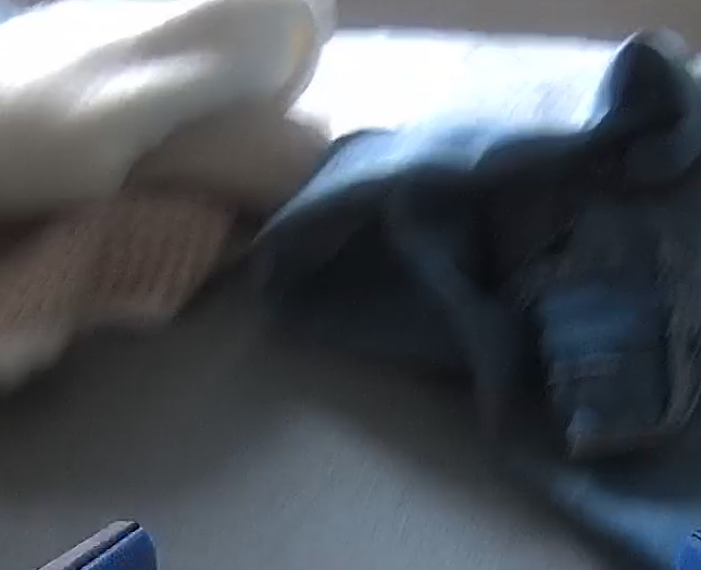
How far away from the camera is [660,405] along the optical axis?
0.329 metres

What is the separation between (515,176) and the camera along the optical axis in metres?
0.369

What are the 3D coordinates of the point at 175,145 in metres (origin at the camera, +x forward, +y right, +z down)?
(0.441, -0.097, -0.077)

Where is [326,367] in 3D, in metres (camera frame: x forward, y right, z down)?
(0.447, -0.013, 0.045)

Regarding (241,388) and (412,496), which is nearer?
(412,496)

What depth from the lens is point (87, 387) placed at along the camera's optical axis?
42.7 centimetres

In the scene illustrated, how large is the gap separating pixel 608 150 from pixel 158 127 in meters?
0.233

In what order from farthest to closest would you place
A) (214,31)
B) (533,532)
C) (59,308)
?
(214,31)
(59,308)
(533,532)

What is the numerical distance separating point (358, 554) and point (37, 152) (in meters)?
0.252

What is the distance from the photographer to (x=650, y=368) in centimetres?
33.1

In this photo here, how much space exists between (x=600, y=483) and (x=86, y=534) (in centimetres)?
23.3

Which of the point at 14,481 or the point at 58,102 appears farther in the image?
the point at 58,102

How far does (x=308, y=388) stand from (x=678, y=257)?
0.662 feet

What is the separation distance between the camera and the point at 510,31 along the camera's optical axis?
1.636 m

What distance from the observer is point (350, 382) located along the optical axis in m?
0.436

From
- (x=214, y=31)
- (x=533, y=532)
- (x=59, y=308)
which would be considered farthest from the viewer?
(x=214, y=31)

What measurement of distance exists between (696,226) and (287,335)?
9.28 inches

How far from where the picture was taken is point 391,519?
1.166 feet

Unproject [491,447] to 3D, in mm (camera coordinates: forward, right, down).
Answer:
(388, 68, 79)

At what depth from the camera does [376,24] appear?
1612mm

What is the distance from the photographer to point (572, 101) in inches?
34.27

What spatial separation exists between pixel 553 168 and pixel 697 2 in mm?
1524

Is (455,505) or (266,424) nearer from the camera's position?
(455,505)
